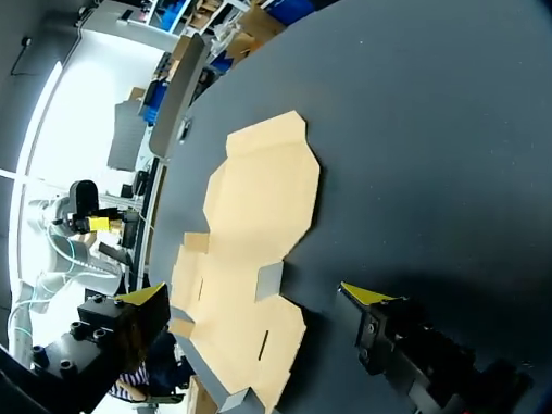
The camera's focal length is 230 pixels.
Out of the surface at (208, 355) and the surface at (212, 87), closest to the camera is the surface at (208, 355).
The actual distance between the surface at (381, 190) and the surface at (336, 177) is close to 5.2 cm.
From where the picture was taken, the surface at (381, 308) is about 7.3 cm away.
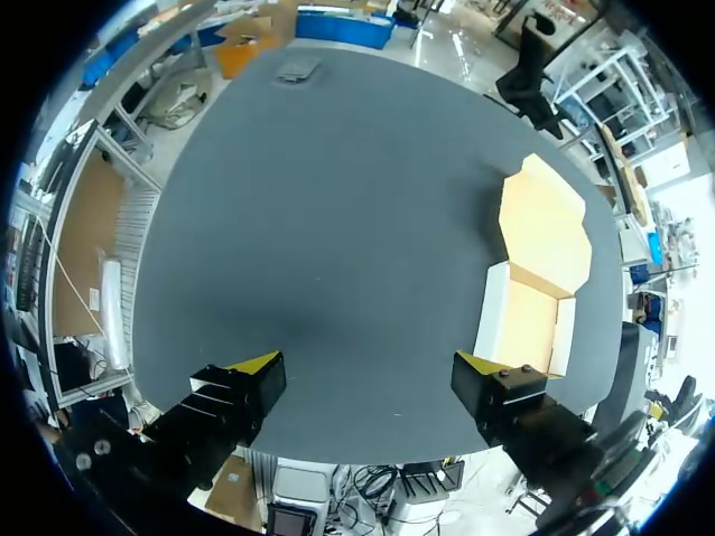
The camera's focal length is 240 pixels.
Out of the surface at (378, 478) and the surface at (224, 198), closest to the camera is the surface at (224, 198).
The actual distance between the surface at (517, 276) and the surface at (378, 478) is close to 108.2 cm.
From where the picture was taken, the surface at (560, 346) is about 27.9 cm away.
